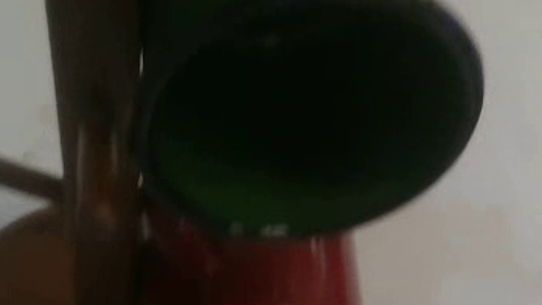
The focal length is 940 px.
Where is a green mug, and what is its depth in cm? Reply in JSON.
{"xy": [312, 94], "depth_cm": 30.4}
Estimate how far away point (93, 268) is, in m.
0.339
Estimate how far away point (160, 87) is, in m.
0.225
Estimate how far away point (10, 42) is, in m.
0.521
